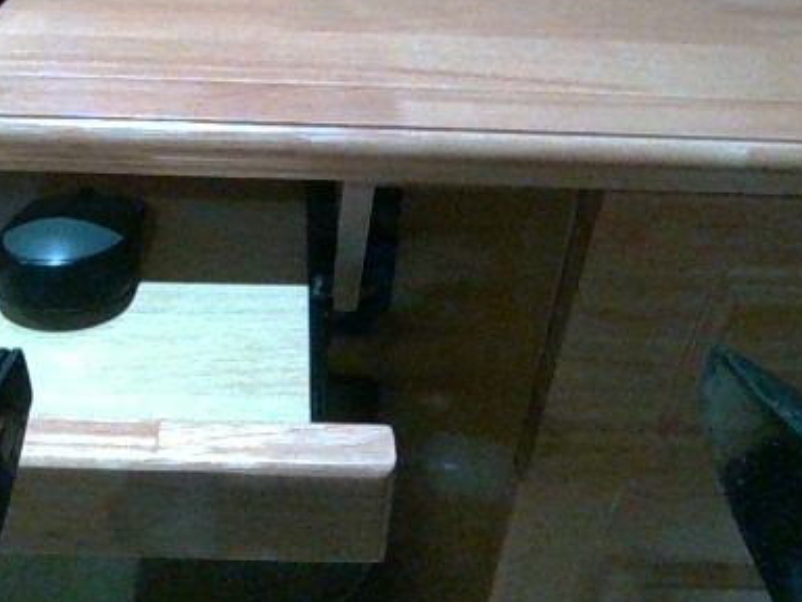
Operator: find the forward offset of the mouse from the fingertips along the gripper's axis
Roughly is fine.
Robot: 20 cm
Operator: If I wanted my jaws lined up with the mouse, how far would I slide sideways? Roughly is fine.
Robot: 9 cm left
